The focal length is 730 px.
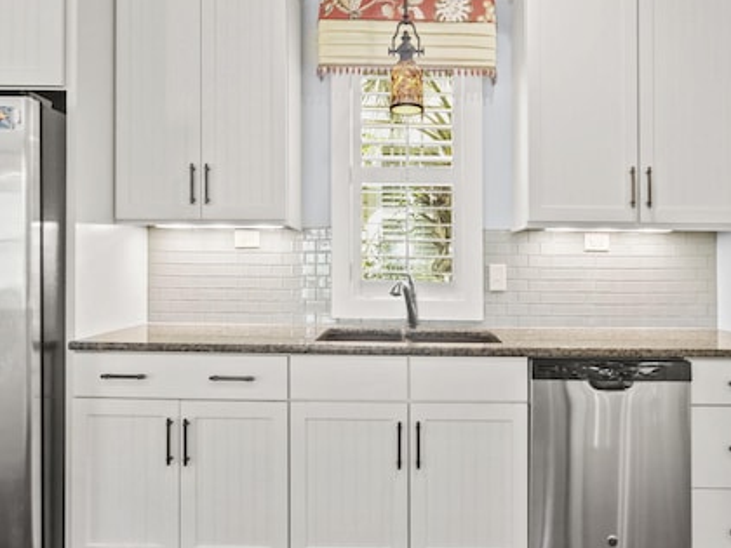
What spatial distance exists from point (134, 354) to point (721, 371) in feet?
7.07

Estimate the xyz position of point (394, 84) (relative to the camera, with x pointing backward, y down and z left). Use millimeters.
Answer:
(-2657, -698, -104)

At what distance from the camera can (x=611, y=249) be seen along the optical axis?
11.3 feet

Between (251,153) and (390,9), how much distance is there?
0.97 m

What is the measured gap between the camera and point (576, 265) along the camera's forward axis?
11.3 ft

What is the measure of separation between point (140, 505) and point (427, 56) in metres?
2.27

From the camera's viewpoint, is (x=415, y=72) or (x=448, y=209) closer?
(x=415, y=72)

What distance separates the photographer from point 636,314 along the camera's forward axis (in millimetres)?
3465

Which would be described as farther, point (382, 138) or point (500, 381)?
point (382, 138)

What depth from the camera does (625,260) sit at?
136 inches

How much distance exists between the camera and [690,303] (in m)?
3.46

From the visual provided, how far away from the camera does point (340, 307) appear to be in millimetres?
3401

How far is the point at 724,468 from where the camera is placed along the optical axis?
2767 millimetres

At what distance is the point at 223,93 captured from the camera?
2.99 m

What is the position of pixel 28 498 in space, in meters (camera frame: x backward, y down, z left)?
(-2.46, 0.78, 1.17)

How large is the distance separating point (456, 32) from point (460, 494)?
2003 mm

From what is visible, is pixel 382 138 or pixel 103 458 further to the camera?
pixel 382 138

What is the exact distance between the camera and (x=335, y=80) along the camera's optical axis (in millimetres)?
3362

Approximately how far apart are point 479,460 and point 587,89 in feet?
5.12

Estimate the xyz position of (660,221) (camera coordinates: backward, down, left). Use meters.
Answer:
(-3.10, -0.22, -1.21)

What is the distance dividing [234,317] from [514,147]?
151cm
